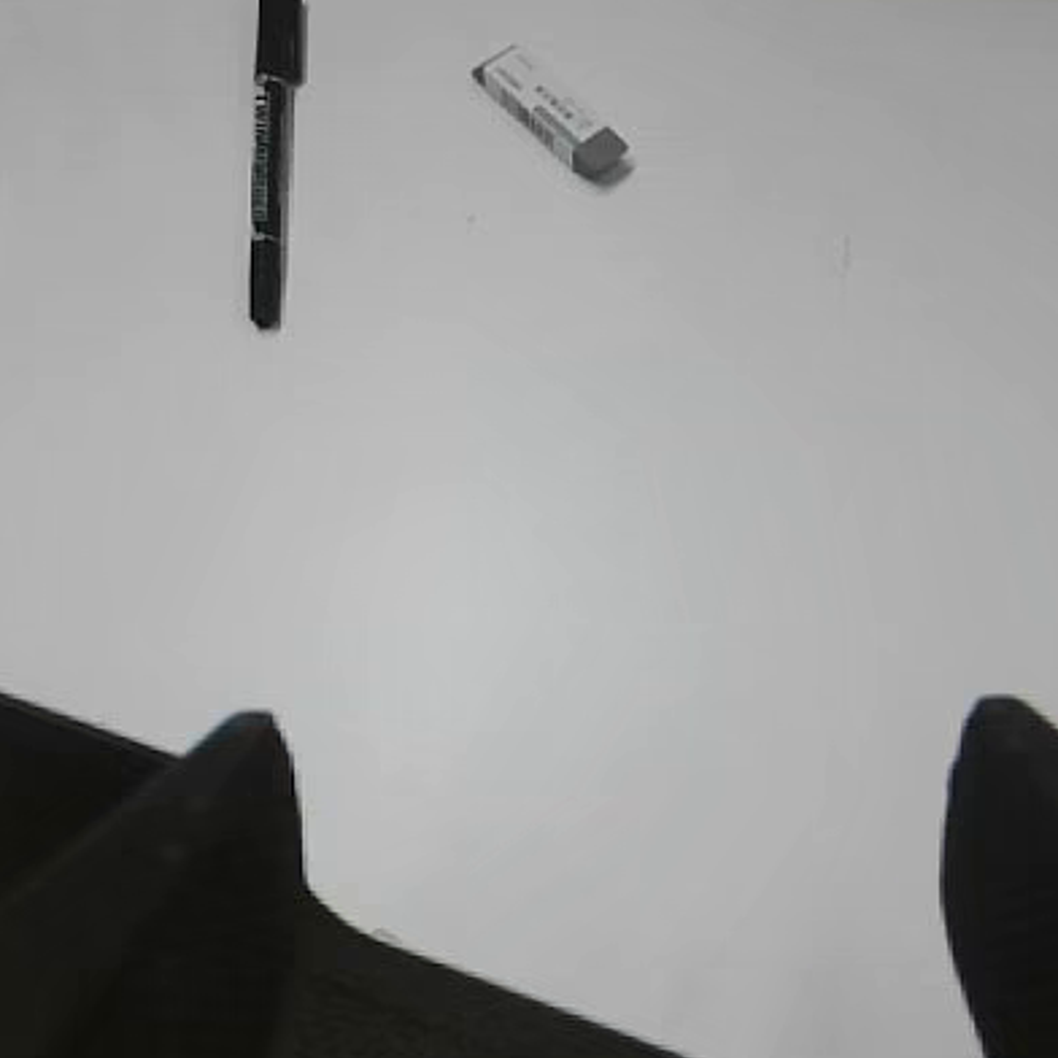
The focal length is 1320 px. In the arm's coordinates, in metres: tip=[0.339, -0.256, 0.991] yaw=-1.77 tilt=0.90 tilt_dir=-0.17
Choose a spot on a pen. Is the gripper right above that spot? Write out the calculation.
Pen: at (282, 6)
Spot straight below the gripper: (649, 1050)
Offset right in the picture ≈ -0.116 m
Offset up in the picture ≈ 0.323 m
Picture right, in the arm's axes = (cos(yaw), sin(yaw)) = (cos(-1.77), sin(-1.77)) = (-0.198, -0.980)
Picture up, in the arm's axes = (-sin(yaw), cos(yaw)) = (0.980, -0.198)
Move = offset right × picture right + offset up × picture up = -0.116 × (-0.198, -0.980) + 0.323 × (0.980, -0.198) = (0.340, 0.050) m
Target = tip + move = (0.339, -0.256) + (0.340, 0.050) = (0.679, -0.206) m
Length of the move = √(0.340² + 0.050²) = 0.344 m
Lined up (within 0.02 m)? 0.344 ≥ 0.02, so no
